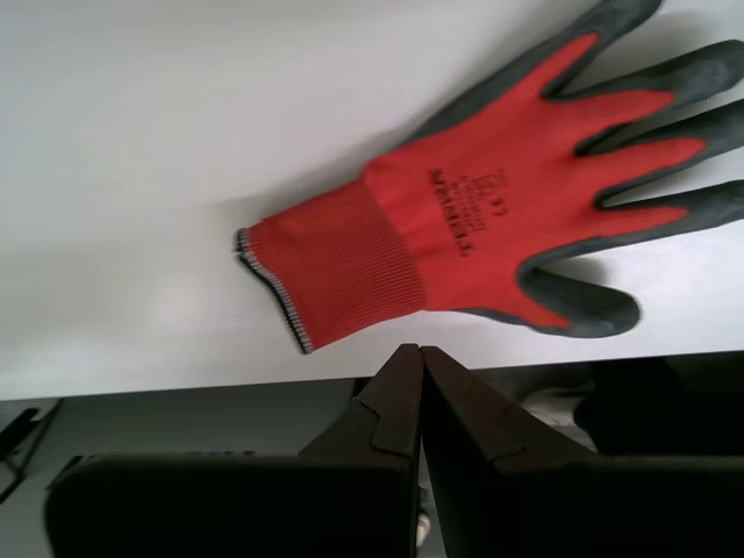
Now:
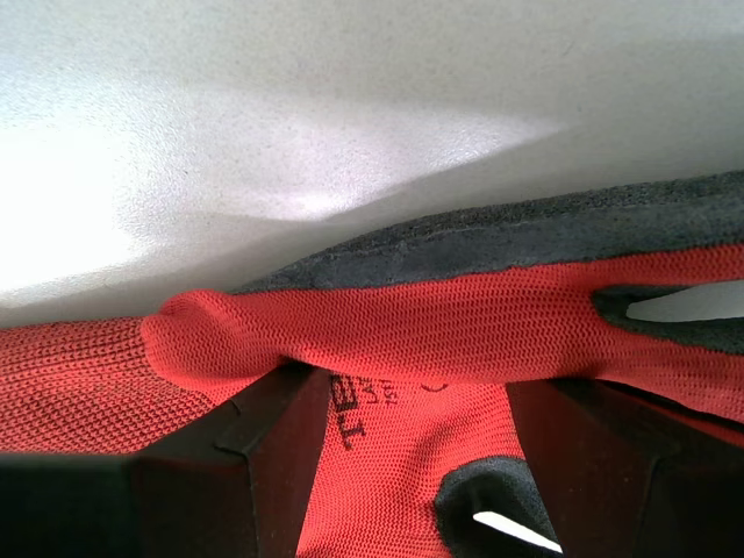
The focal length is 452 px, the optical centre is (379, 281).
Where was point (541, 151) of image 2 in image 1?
[502, 18]
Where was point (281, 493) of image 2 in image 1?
on the gripper
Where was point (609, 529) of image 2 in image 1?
on the gripper
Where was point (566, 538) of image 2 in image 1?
on the gripper
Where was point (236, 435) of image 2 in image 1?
on the gripper
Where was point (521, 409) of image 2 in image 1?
on the gripper
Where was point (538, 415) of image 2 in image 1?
on the gripper
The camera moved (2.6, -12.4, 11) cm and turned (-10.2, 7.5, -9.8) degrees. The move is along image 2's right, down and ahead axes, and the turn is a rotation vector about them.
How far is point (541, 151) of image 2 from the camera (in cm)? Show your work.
Match in image 1: (502, 18)
Lens distortion: small
Without the rotation = (502, 18) rotated by (10.2, -7.5, 9.8) degrees = (505, -67)
Disparity in y = -67 - 151 = -218 px
Pixels from centre = -67 - 281 = -348 px
Depth = (focal length × move down - pixels from centre × move ahead) / disparity = (452 × (-12.4) - (-348) × 11) / (-218) = (-5604.8 - (-3828)) / (-218) = -1776.8 / (-218) = 8.2 cm
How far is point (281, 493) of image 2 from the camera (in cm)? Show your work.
Match in image 1: it moves with the camera, so can't triangulate
Depth ≈ 7.0 cm
